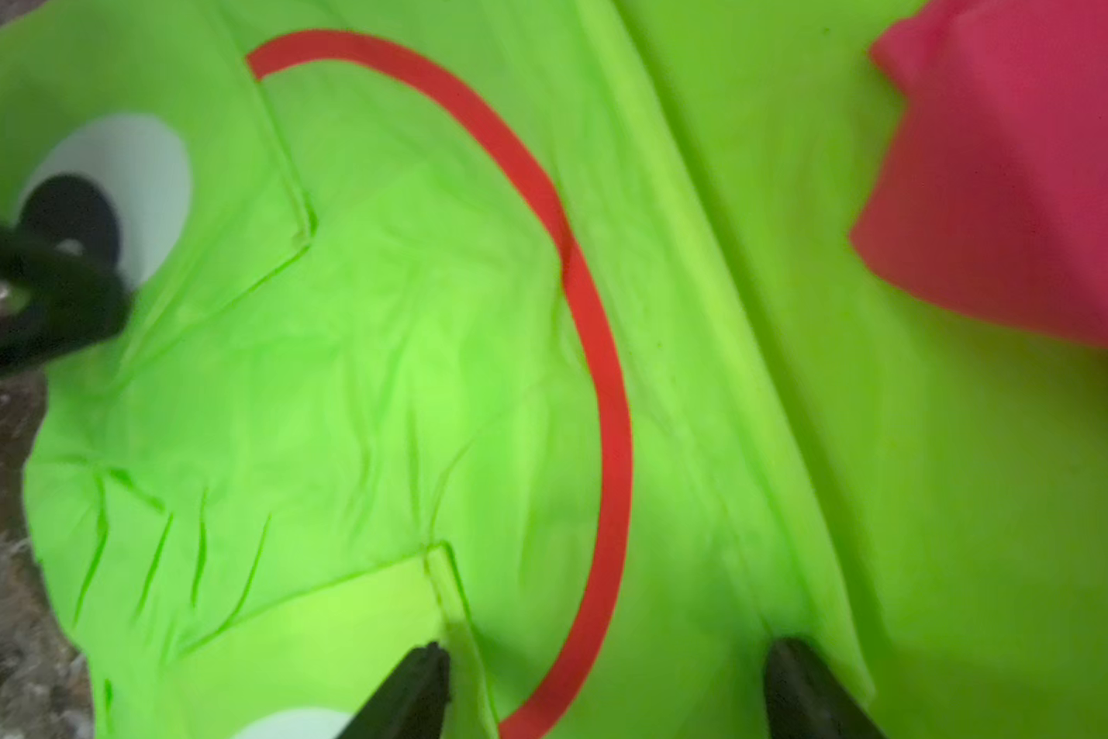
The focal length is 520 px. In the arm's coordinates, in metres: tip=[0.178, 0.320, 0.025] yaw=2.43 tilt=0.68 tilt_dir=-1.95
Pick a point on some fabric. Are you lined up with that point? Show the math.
Fabric: at (516, 333)
Going straight down, the gripper lands at: (603, 669)
Offset right in the image: about -0.015 m
Offset up in the image: about 0.061 m
Image right, in the arm's axes = (cos(yaw), sin(yaw)) = (cos(2.43), sin(2.43)) = (-0.757, 0.653)
Image up, in the arm's axes = (-sin(yaw), cos(yaw)) = (-0.653, -0.757)
Move = offset right * image right + offset up * image up = -0.015 * (-0.757, 0.653) + 0.061 * (-0.653, -0.757) = (-0.028, -0.056) m
Goal = tip + move = (0.178, 0.320) + (-0.028, -0.056) = (0.150, 0.264) m
Length of the move = sqrt((-0.028)^2 + (-0.056)^2) = 0.063 m
Lined up (within 0.02 m)? 0.063 >= 0.02, so no
